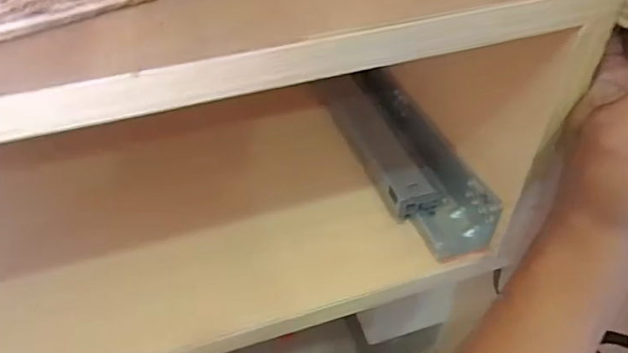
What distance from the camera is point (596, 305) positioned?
278mm

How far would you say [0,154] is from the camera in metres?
0.45

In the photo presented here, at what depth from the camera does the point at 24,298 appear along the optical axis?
41.5 cm

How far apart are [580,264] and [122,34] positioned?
252mm

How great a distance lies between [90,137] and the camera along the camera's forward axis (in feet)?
1.62

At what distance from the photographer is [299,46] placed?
8.37 inches

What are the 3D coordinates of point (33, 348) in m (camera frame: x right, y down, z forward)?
(-0.236, 0.144, 0.419)

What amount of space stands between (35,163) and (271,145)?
0.722ft

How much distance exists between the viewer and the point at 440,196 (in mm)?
411

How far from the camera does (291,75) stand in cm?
21.2

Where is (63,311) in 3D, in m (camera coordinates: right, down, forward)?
(-0.224, 0.121, 0.446)

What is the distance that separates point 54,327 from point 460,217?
35.9 centimetres

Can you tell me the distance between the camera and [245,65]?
0.20 meters

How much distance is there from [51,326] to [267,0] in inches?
14.10

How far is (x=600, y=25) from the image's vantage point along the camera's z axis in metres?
0.26

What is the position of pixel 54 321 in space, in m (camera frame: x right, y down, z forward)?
(-0.229, 0.127, 0.439)
